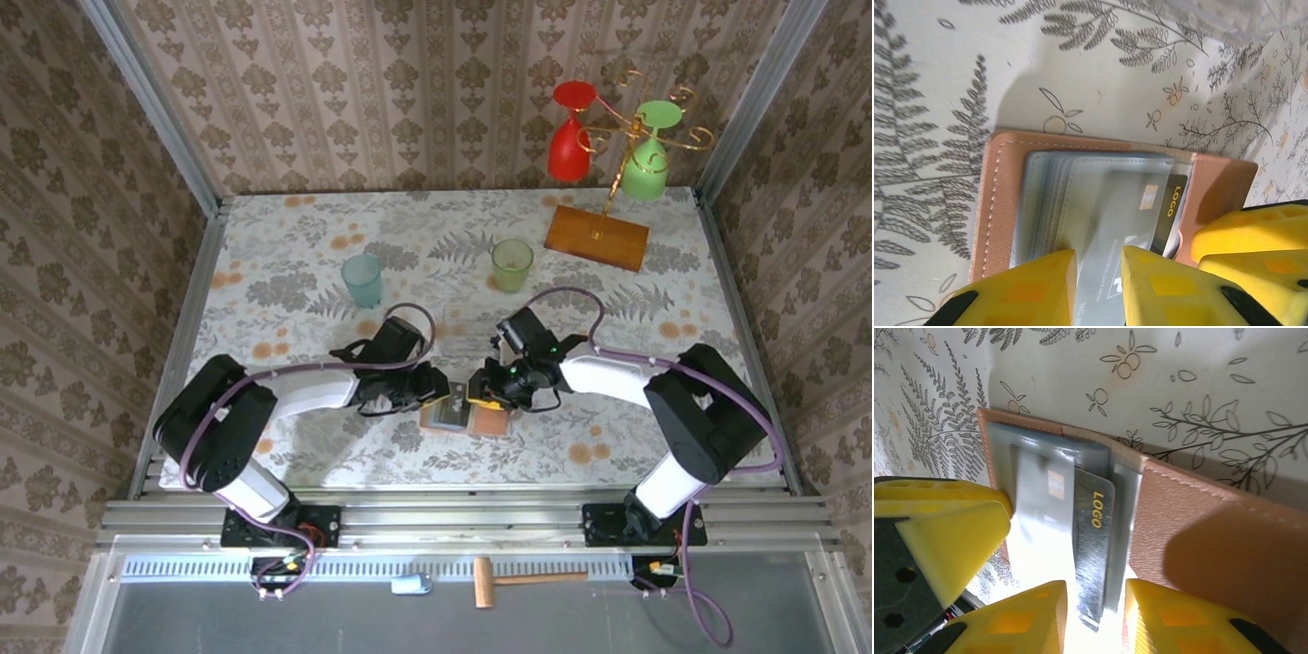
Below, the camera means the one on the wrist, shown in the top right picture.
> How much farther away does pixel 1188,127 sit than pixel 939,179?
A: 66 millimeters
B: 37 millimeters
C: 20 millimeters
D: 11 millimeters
A
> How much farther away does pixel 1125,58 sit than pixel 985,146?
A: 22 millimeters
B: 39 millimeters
A
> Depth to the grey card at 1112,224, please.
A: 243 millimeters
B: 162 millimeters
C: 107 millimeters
C
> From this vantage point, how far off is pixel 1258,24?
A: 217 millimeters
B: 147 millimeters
B
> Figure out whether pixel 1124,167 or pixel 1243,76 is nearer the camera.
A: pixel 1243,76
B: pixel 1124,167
B
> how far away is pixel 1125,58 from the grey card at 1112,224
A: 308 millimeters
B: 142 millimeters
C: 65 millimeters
C
